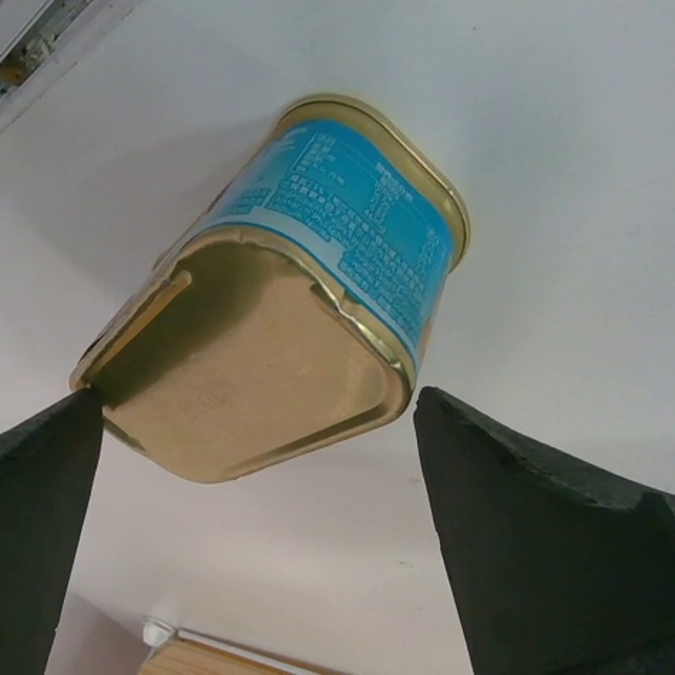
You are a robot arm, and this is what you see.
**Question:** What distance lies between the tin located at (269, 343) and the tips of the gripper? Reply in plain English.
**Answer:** The gap between the jaw tips and the tin located at (269, 343) is about 4.3 centimetres.

